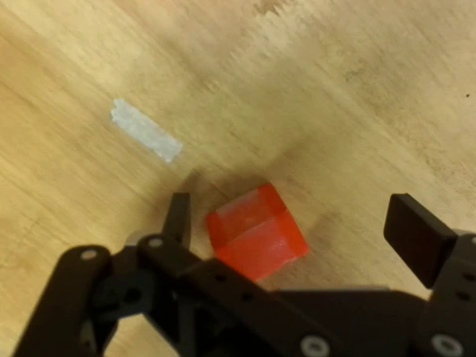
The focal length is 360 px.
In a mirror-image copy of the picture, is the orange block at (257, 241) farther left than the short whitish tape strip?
yes

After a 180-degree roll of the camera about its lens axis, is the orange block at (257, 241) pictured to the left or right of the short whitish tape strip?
left

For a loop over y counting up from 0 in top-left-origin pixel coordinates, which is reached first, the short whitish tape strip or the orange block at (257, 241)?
the short whitish tape strip

